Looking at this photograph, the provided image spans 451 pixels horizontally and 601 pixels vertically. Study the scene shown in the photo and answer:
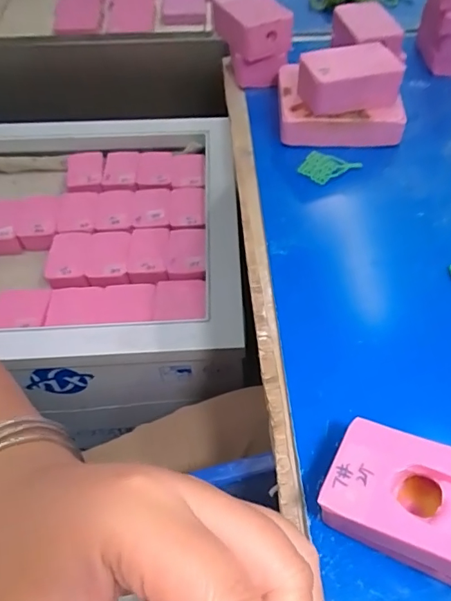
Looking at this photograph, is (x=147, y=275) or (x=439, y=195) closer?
(x=439, y=195)

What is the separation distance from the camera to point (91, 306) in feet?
1.83

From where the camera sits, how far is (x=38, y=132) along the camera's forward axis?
27.59 inches

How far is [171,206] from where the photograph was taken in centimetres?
61.1

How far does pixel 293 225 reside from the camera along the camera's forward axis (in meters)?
0.33

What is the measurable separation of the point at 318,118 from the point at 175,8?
0.68 metres

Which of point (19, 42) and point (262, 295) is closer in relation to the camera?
point (262, 295)

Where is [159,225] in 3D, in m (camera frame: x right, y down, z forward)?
(-0.080, -0.090, 0.592)

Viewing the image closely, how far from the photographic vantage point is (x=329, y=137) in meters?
0.38

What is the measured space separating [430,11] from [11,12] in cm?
92.0

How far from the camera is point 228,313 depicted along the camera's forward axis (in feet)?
1.56

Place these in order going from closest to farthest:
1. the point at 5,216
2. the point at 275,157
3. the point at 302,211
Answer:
the point at 302,211 → the point at 275,157 → the point at 5,216

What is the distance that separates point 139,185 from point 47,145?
0.527 feet

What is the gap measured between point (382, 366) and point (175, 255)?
35.1 cm

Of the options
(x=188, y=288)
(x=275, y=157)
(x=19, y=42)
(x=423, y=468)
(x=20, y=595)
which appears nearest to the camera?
(x=20, y=595)

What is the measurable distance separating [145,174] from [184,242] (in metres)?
0.14

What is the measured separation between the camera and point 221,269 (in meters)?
0.53

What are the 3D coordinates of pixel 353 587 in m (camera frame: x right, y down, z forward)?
(0.055, 0.123, 0.182)

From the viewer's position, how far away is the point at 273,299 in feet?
0.95

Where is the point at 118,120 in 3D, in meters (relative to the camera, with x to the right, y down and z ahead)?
(-0.153, -0.259, 0.716)

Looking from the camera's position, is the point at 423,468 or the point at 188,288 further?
the point at 188,288

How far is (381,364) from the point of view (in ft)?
0.83

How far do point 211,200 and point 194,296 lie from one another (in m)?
0.14
